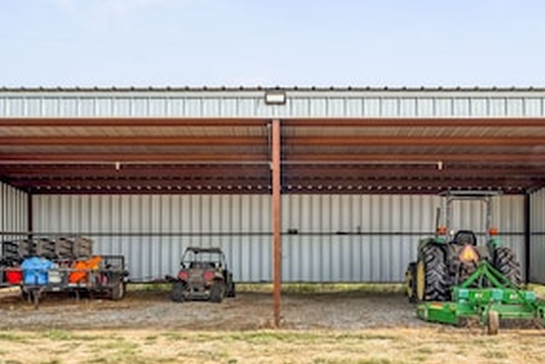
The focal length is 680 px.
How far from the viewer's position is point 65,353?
33.5 feet

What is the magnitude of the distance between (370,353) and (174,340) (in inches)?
138

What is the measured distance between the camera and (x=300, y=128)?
15144 mm

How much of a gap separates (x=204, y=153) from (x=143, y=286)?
29.2ft

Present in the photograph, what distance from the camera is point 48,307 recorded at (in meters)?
17.9

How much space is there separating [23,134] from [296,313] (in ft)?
25.2

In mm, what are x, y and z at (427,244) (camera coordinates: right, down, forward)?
(3743, 1529, 16258)

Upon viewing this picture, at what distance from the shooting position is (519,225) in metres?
24.5

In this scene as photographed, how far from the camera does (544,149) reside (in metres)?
17.5

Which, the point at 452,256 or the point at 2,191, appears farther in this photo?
the point at 2,191

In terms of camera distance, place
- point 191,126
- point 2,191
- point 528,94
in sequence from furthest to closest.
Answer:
point 2,191, point 191,126, point 528,94

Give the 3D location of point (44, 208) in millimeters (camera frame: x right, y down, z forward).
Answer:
(-8306, 1011, 24996)

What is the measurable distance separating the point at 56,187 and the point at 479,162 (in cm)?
1440

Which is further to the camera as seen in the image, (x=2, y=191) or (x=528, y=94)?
(x=2, y=191)

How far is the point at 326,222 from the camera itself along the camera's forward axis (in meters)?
24.5

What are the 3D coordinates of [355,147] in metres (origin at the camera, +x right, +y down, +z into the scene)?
(2.13, -0.85, 17.55)

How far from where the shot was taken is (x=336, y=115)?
1318cm

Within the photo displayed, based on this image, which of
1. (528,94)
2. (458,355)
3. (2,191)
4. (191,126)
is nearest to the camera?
(458,355)

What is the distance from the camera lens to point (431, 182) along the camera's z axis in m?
22.7

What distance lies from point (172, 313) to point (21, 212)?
1039 cm

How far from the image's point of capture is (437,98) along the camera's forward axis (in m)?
13.0

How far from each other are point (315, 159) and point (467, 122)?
5.94 meters

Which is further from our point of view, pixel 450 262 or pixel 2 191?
pixel 2 191
